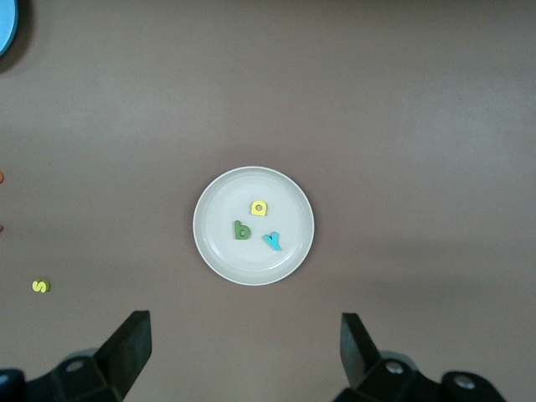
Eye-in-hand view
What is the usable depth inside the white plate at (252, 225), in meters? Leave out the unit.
0.018
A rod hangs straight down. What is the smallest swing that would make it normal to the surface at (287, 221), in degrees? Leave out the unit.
4
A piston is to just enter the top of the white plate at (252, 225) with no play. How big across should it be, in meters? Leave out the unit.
0.188
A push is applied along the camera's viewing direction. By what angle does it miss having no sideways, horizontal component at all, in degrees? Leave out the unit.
7
